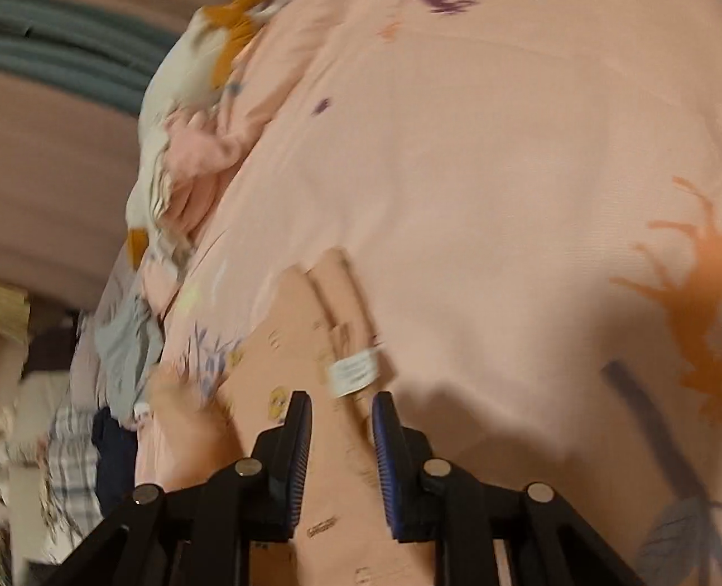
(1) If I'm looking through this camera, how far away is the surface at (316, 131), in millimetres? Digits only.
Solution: 316
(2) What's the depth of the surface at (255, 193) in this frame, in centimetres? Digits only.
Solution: 39.0
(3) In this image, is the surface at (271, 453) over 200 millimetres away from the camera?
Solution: No
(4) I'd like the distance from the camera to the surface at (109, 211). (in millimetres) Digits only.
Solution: 1135
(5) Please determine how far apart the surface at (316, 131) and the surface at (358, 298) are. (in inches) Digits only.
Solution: 8.2
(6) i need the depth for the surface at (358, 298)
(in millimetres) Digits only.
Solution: 199
